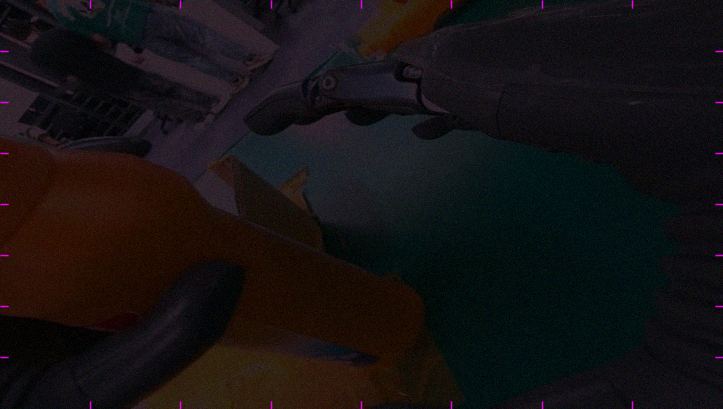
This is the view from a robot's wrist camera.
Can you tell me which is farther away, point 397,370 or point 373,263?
I'd go with point 373,263.
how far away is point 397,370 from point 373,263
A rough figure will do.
Just about 78mm.
